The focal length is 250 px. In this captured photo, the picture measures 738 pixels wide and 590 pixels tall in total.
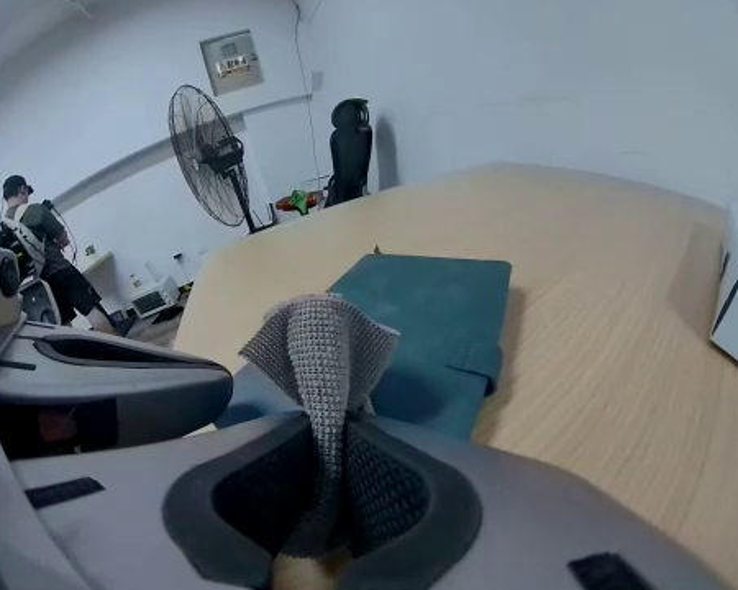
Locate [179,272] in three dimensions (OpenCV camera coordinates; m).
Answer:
(-1.879, -0.223, 2.046)

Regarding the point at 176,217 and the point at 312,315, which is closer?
the point at 312,315

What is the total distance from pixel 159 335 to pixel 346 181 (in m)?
1.870

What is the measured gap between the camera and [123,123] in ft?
3.971

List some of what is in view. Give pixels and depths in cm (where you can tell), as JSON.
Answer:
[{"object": "notebook", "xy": [433, 310]}, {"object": "cloth", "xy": [320, 356], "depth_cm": 9.6}]

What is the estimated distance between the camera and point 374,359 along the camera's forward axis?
111 mm

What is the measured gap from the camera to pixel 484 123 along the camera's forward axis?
837 mm

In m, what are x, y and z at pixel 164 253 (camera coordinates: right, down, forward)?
(-1.956, -0.411, 1.901)

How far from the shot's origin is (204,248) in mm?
2063

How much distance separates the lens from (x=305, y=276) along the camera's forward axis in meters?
0.294

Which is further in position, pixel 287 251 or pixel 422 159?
pixel 422 159

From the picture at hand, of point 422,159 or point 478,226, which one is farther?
point 422,159

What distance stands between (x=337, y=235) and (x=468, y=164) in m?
0.908

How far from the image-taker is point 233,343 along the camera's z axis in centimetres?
20.3

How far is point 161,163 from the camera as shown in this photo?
156.6 centimetres

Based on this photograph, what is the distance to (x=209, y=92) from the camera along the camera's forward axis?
1.455m

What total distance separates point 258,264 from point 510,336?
1.137 ft

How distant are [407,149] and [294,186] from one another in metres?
1.244
